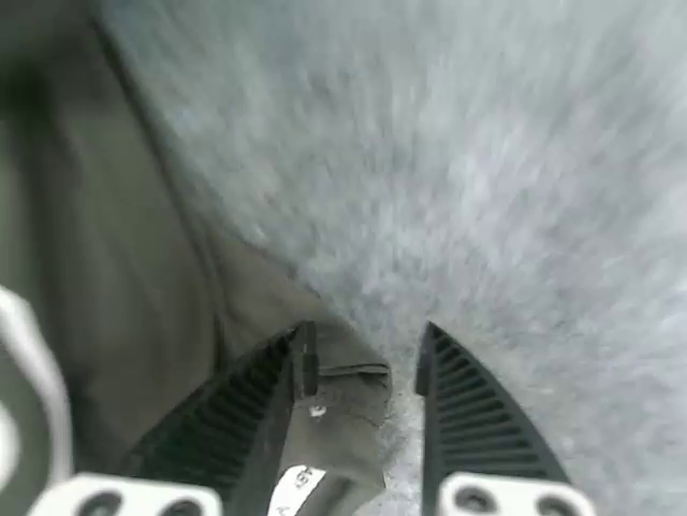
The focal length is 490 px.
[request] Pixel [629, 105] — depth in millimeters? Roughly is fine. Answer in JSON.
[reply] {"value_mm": 159}
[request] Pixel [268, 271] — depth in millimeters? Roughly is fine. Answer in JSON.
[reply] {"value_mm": 149}
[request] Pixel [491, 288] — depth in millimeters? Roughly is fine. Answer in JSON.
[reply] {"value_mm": 166}
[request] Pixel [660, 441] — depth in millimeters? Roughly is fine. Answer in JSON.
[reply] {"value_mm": 177}
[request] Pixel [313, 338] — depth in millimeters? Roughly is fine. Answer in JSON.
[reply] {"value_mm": 136}
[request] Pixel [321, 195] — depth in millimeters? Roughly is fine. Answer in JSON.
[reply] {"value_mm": 159}
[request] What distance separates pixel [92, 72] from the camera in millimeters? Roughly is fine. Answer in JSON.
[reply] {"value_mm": 140}
